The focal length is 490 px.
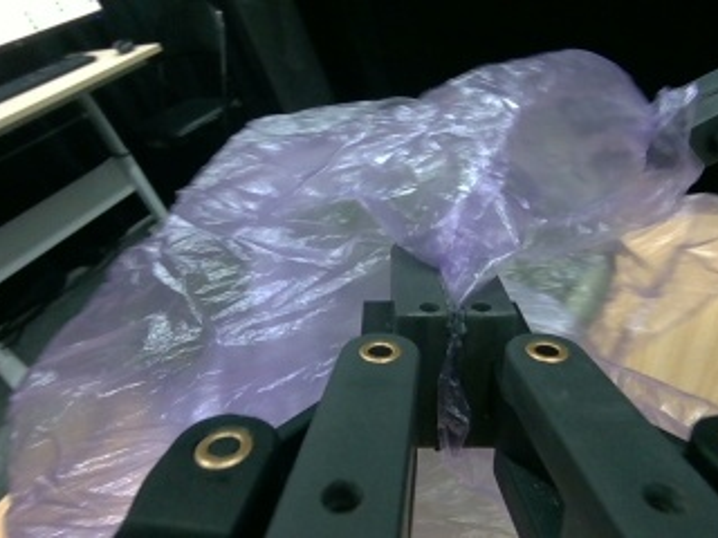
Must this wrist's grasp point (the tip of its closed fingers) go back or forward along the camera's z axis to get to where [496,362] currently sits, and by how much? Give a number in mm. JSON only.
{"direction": "back", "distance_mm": 27}

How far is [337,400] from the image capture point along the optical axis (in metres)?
0.066

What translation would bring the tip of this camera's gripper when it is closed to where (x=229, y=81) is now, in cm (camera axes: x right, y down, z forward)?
(-51.6, -73.7, 182.2)

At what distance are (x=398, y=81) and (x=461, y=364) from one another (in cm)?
141.3

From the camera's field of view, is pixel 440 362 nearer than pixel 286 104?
Yes

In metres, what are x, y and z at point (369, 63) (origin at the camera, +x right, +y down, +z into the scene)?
(0.032, -0.591, 1.402)

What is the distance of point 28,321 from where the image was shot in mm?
1928

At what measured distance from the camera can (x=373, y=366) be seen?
7.4 cm

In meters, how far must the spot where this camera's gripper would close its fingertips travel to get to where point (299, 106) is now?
1.544

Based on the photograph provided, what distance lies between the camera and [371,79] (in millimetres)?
1434

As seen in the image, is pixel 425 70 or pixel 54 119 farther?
pixel 54 119

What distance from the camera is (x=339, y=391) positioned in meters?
0.068

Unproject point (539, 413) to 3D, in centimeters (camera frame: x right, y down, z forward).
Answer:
(2.4, 1.9, 6.3)

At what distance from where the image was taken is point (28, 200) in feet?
6.155

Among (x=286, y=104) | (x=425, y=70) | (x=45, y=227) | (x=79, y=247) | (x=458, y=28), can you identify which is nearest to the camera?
(x=458, y=28)

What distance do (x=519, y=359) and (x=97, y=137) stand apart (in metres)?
2.292

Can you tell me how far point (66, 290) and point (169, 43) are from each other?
1073 mm

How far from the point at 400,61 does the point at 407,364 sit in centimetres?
139.1

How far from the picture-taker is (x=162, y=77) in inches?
84.62

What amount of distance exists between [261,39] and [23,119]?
0.664m

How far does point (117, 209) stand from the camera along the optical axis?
219.9 centimetres

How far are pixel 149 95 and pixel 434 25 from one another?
1.463 meters

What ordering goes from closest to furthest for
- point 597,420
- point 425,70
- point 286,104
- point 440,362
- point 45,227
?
1. point 597,420
2. point 440,362
3. point 425,70
4. point 286,104
5. point 45,227

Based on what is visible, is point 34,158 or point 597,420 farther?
point 34,158

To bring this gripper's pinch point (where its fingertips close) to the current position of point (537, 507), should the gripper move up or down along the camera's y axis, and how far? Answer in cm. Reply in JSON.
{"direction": "down", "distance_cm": 2.7}

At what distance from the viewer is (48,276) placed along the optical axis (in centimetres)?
200.8

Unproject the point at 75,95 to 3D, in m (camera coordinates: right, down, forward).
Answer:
(-0.801, -0.493, 1.435)
